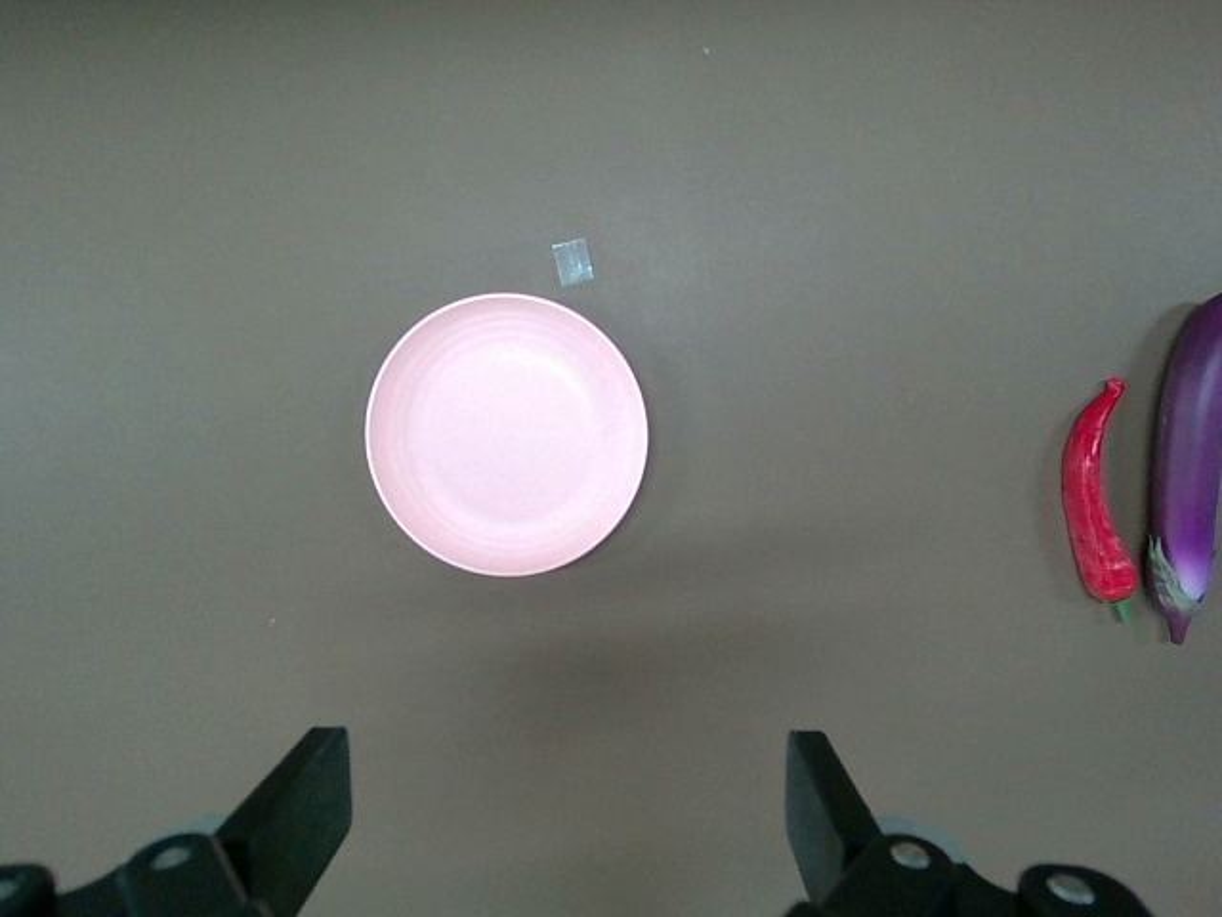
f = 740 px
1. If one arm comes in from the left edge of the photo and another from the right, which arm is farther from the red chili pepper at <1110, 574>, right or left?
left
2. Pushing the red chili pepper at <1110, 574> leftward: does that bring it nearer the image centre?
yes
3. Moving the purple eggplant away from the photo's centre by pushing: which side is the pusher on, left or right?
left
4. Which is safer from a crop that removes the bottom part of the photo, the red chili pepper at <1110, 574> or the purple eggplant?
the purple eggplant
